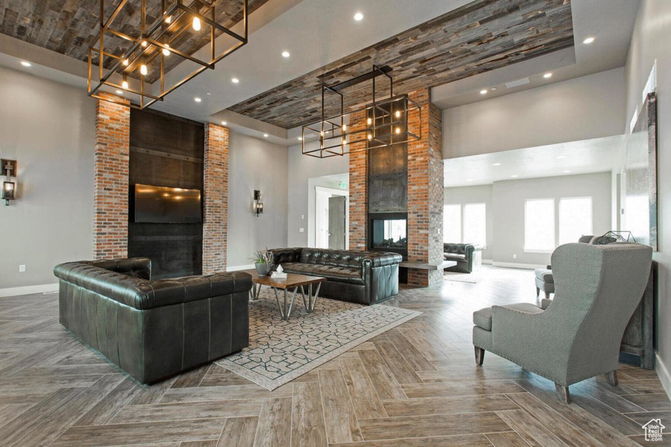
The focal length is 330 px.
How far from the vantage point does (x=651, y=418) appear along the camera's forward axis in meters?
1.93

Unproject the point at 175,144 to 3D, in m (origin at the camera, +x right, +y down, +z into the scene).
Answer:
(-3.46, -1.70, 7.03)

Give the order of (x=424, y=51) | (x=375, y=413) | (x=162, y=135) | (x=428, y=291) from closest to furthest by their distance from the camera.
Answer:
1. (x=375, y=413)
2. (x=424, y=51)
3. (x=428, y=291)
4. (x=162, y=135)

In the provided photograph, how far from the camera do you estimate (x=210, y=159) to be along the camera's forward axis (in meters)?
7.42

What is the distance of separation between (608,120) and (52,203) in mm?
8891

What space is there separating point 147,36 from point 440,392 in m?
3.17

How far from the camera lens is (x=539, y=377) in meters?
2.46

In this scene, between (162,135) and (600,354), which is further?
(162,135)

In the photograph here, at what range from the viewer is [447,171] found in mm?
8188

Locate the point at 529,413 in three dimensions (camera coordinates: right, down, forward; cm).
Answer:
(118, 116, 197)

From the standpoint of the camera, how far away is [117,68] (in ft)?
8.96

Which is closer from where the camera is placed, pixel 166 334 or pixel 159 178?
pixel 166 334

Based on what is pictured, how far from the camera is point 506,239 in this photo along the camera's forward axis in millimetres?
9852

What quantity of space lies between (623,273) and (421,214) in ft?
14.0

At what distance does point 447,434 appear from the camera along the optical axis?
178 centimetres

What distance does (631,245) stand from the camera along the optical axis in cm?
212

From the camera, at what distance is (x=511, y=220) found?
9.79 metres

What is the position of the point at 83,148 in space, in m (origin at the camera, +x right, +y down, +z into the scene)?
(-4.45, -1.32, 5.75)

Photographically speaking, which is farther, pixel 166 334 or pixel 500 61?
pixel 500 61

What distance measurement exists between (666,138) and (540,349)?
5.74 feet

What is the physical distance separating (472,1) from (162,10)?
305 centimetres

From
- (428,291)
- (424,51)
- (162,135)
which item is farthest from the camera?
(162,135)

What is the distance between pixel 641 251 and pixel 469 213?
31.4ft
